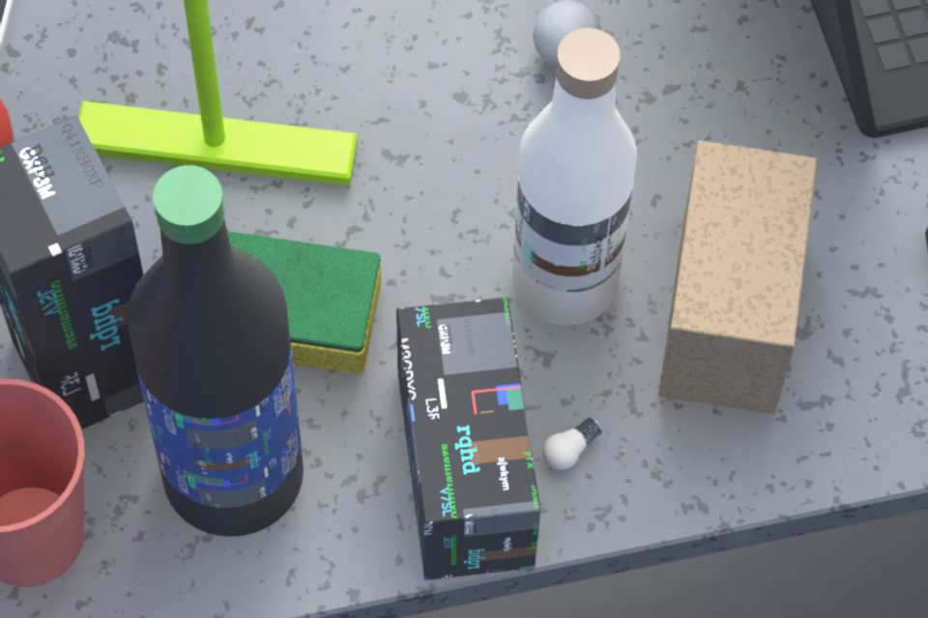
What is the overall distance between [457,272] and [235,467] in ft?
0.703

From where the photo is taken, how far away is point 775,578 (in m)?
2.265

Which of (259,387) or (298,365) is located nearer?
(259,387)

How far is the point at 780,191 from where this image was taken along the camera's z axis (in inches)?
54.48

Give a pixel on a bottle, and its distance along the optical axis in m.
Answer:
(216, 367), 1.207 m

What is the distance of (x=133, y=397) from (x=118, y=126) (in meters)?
0.171

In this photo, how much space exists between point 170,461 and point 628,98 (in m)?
0.370

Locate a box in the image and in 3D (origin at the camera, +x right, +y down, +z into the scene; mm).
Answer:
(739, 277), at (144, -16, 1360)

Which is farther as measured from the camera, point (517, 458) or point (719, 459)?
point (719, 459)

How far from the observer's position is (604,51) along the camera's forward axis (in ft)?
4.097

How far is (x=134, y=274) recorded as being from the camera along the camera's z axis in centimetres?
129.2

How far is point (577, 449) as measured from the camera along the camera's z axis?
4.560ft

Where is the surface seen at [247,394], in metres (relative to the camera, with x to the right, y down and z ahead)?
(-0.103, 0.041, 1.234)

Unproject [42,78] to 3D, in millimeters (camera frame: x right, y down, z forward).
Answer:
(-245, -134, 1509)

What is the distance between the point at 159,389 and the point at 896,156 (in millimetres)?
487

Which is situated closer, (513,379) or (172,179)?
(172,179)

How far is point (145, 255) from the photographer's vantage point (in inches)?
57.34

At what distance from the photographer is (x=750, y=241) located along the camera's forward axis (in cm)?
137.0

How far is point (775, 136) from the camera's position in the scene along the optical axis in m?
1.498
